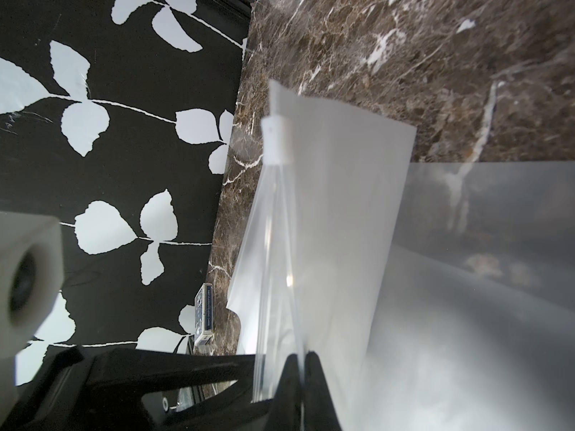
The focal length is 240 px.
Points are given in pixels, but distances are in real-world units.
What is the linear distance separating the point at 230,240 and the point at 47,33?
0.432m

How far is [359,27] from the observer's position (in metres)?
0.205

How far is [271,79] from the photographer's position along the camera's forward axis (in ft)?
1.193

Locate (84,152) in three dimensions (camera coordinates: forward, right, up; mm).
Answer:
(459, -364, 106)

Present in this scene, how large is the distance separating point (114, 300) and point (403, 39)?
60.8cm

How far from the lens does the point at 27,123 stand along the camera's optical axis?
42.3 cm

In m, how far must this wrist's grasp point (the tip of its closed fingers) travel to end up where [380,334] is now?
0.075

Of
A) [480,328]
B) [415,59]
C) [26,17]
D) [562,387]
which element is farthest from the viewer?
[26,17]

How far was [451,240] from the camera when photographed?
11.9 centimetres

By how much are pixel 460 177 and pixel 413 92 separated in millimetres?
63

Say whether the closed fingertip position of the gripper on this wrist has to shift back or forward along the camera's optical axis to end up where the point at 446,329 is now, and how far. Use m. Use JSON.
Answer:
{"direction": "forward", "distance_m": 0.021}

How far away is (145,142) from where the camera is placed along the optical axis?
1.634 ft

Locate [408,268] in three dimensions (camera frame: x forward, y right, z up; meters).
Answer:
(0.136, 0.070, -0.029)

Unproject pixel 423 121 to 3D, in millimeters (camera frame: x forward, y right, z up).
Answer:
(142, 82, 52)

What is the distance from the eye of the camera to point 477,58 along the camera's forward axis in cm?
12.1

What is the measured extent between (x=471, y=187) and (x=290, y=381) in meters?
0.116

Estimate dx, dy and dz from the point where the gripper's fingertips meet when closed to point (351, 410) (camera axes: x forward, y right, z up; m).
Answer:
(0.059, 0.036, -0.066)

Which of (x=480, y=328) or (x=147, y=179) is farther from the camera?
(x=147, y=179)

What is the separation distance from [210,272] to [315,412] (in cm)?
48.2

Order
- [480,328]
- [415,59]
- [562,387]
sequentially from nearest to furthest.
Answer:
[562,387] < [480,328] < [415,59]

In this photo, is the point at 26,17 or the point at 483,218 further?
the point at 26,17

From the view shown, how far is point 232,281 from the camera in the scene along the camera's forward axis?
0.382 m

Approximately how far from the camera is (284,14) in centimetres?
35.9

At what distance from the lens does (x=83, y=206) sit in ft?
1.527

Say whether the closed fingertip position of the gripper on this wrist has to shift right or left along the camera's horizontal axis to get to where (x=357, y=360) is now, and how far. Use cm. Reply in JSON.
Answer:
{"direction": "right", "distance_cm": 4.1}

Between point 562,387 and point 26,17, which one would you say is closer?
point 562,387

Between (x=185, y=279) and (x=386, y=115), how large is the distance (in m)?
0.531
